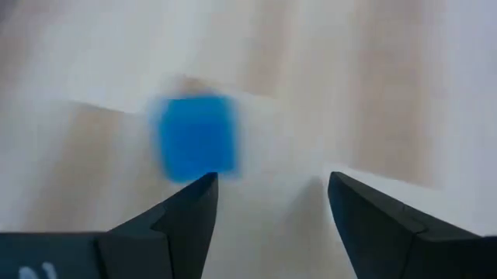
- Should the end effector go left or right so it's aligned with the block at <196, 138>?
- For the block at <196, 138>, it's left.
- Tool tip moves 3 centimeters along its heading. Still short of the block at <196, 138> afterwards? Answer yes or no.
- no
